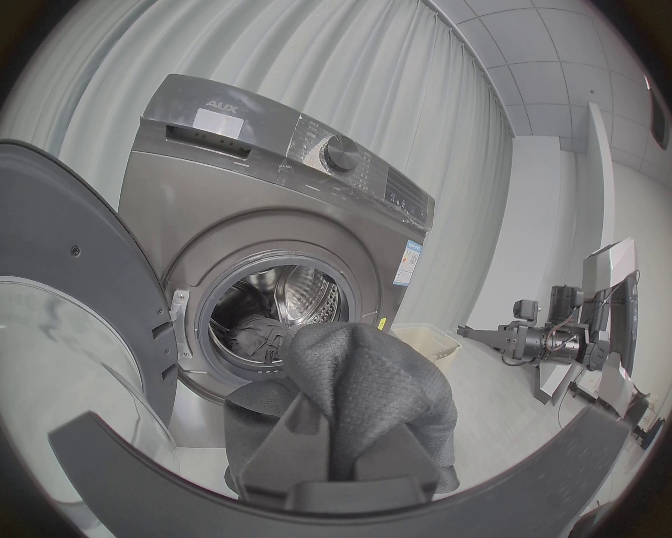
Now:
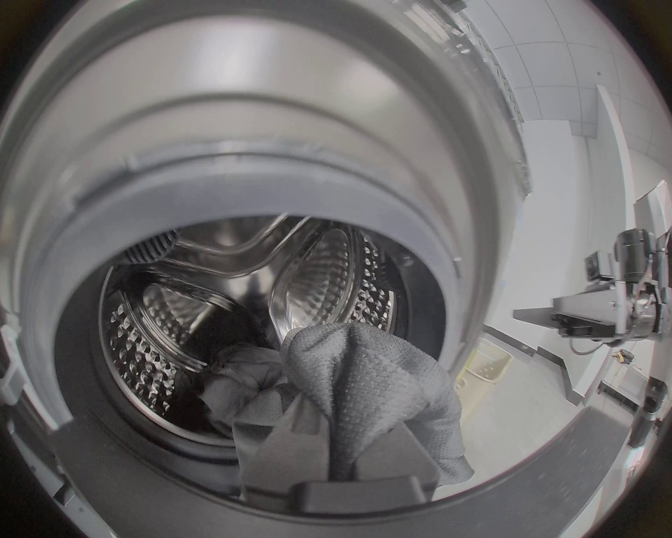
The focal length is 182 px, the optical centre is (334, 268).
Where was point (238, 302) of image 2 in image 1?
[255, 287]
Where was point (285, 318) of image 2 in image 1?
[284, 302]
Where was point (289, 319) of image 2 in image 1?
[286, 303]
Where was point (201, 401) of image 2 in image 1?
[233, 342]
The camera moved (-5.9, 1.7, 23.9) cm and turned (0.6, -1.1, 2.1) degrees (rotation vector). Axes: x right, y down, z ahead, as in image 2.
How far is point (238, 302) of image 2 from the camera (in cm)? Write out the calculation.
Match in image 1: (255, 287)
Lens distortion: too large to triangulate
Depth ≈ 30.9 cm
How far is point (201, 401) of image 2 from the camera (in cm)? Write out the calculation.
Match in image 1: (233, 342)
Lens distortion: too large to triangulate
Depth ≈ 18.7 cm
